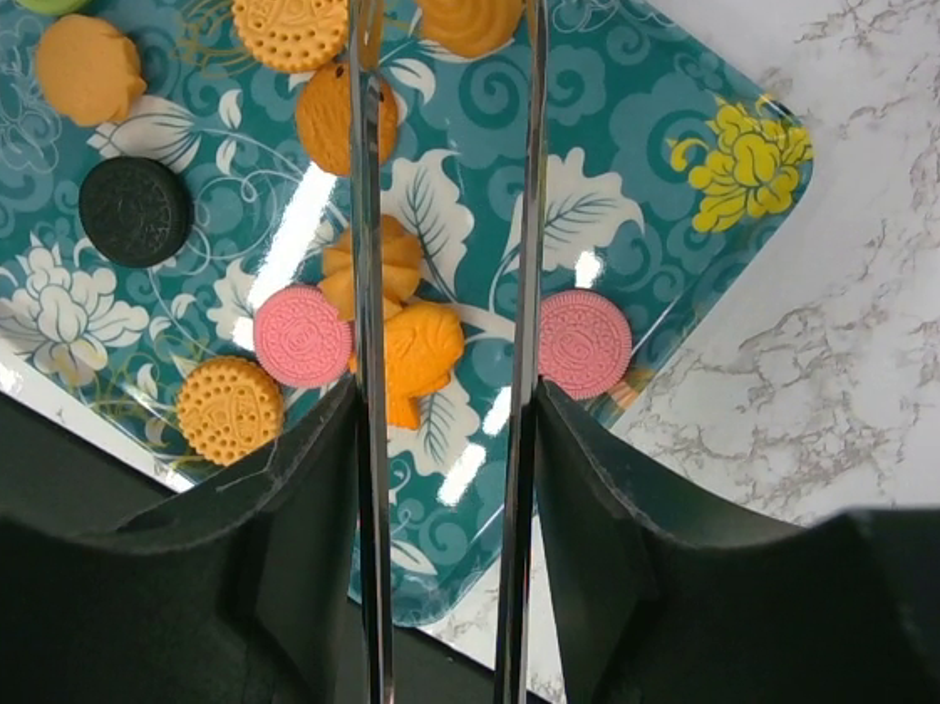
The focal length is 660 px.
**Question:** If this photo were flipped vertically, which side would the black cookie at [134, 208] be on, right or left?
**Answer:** left

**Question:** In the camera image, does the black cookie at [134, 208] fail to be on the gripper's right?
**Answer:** yes

